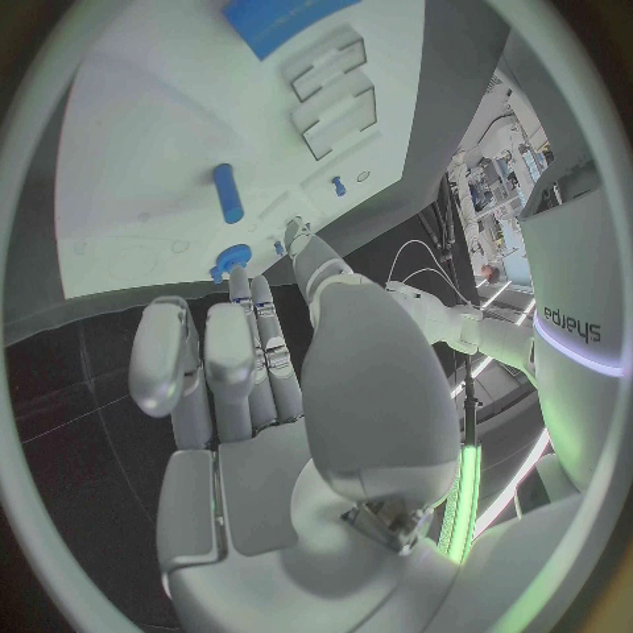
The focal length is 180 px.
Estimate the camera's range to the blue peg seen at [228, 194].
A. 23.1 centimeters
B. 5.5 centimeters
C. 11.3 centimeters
C.
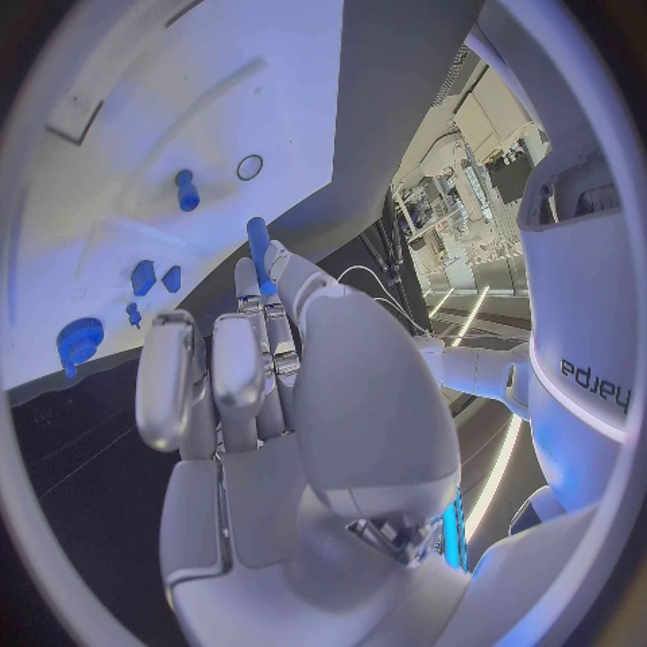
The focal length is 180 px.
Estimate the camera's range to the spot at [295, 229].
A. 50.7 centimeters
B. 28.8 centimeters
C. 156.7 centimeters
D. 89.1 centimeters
B.
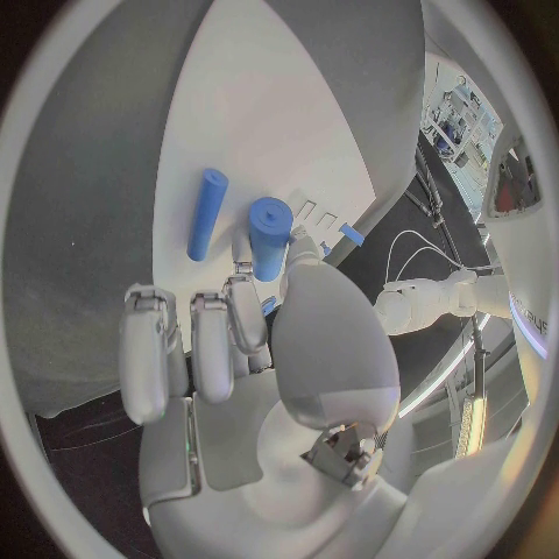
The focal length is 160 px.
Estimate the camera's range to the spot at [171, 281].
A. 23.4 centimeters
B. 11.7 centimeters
B.
